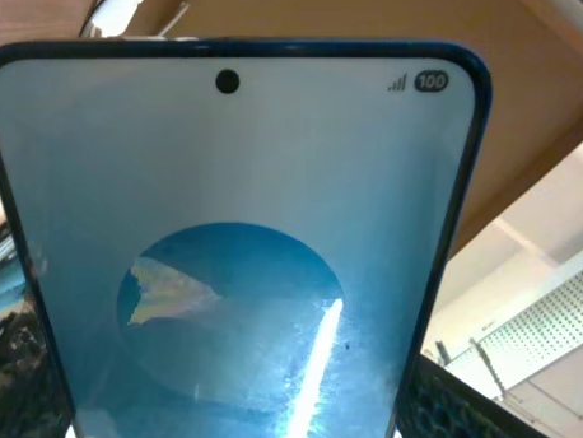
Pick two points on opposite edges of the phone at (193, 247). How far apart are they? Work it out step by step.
Physical size ≈ 7.7 cm
Opposite edges: (18, 247), (448, 247)
Size in pixels = 448 - 18 = 430 px
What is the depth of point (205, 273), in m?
0.076
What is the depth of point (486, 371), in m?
3.080
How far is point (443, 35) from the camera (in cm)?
79.9
